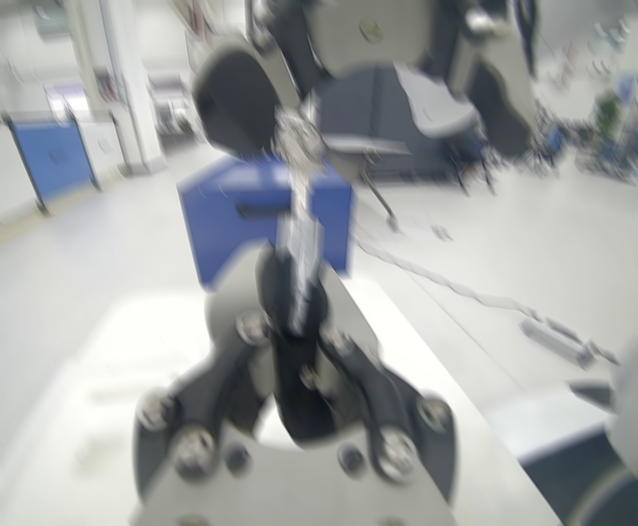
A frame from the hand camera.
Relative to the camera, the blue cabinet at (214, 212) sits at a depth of 2.0 feet.
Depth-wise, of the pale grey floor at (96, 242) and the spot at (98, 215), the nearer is the pale grey floor at (96, 242).
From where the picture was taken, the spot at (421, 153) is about 13.8 feet away.
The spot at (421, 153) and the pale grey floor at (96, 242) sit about 14.3 feet from each other.
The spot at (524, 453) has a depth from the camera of 1.7 feet.
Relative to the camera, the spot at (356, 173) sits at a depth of 8.0 feet.
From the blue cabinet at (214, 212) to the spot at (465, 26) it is 2.0 feet.
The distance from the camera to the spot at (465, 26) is 0.3 feet.
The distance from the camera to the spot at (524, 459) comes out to 1.7 feet.
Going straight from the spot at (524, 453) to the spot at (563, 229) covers 10.1 feet.
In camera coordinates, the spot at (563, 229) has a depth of 9.0 feet.
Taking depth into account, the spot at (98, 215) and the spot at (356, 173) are 10.0 feet apart.
